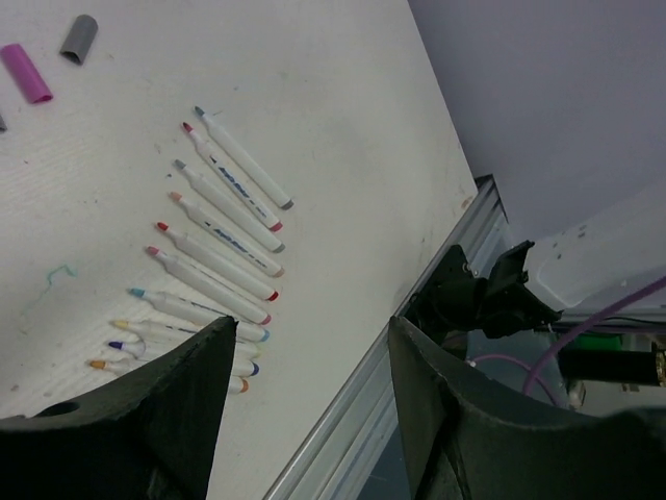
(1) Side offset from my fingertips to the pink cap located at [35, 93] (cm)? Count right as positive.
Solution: -16.8
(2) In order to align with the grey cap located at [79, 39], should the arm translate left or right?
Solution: left
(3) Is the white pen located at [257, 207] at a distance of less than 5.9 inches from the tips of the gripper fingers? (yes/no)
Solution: No.
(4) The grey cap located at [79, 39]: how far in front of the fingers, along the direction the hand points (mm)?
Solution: 191
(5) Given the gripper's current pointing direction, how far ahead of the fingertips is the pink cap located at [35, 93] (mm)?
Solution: 146
